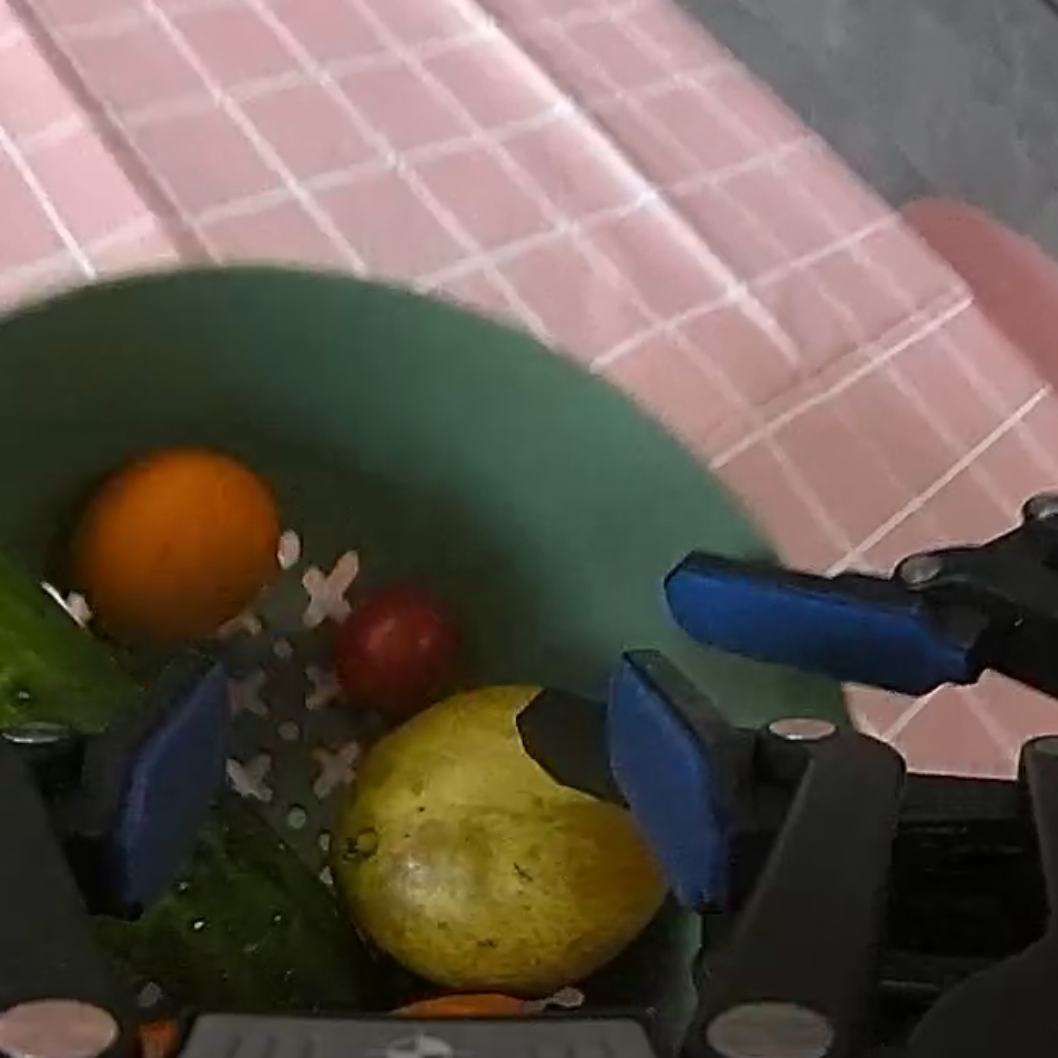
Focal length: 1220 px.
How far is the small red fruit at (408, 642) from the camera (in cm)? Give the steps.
Real size ≈ 2.9 cm
Endpoints: (340, 687), (451, 615)
Size in the image = √((451 − 340)² + (687 − 615)²) = 132 px
Depth = focal length × real size / size in the image = 1220 × 2.9 / 132 = 26.8 cm
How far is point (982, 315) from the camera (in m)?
0.439
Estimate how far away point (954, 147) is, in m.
1.338
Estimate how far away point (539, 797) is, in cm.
20.4
